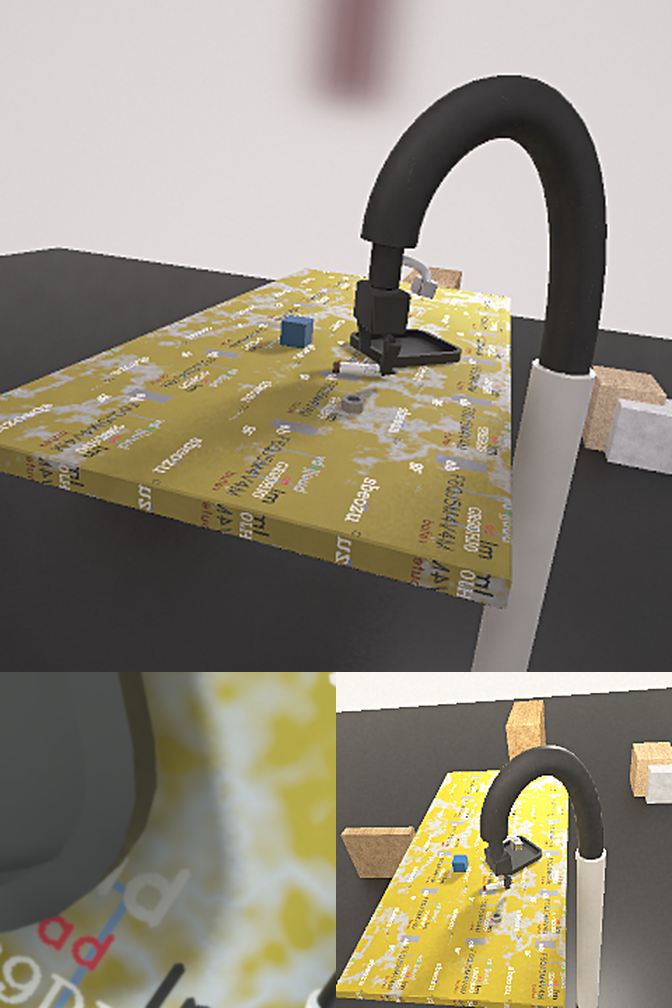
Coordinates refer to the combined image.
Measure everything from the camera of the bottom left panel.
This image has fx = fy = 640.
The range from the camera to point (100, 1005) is 12.7 centimetres.
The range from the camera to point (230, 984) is 12.1 centimetres.
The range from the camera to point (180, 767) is 11.5 centimetres.
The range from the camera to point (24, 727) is 11.5 centimetres.
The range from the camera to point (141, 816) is 10.9 centimetres.
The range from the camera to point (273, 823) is 11.4 centimetres.
